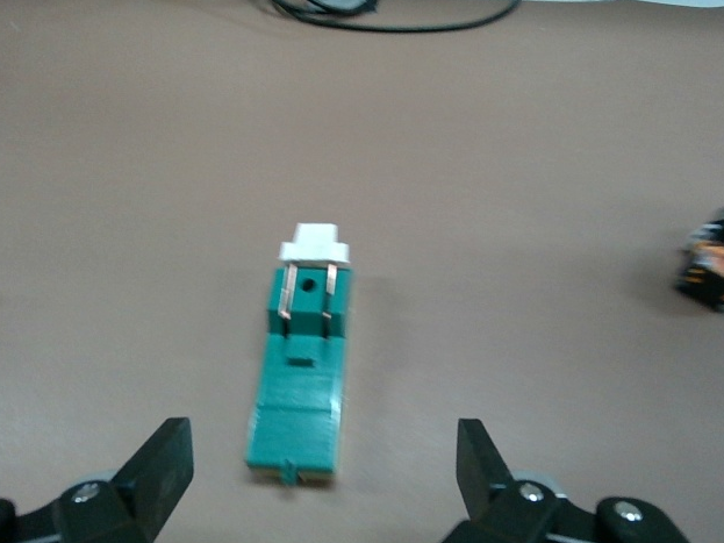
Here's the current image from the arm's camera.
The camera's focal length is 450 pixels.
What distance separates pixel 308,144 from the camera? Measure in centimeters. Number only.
37.8
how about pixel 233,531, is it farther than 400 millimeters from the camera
no
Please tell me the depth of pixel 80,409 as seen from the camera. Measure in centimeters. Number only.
25.4
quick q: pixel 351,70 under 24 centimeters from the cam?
no
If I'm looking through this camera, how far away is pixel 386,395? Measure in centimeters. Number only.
25.7
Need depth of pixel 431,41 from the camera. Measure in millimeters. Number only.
465
